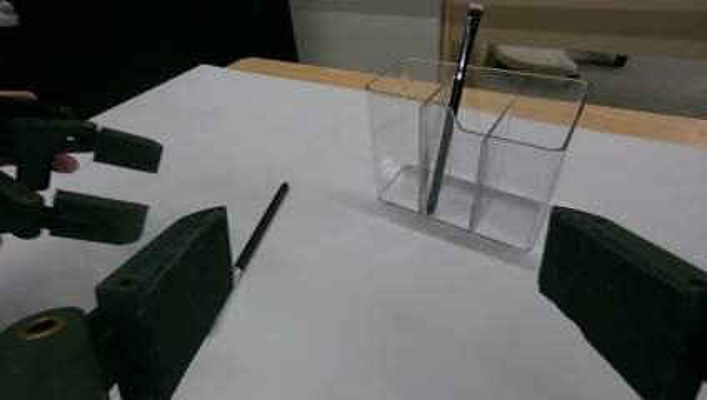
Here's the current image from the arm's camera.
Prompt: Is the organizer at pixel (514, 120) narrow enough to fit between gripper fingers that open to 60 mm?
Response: no

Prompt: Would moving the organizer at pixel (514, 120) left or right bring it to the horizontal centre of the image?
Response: left

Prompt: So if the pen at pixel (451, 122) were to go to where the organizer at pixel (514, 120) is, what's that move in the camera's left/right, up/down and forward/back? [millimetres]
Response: right 54 mm, up 9 mm, forward 33 mm

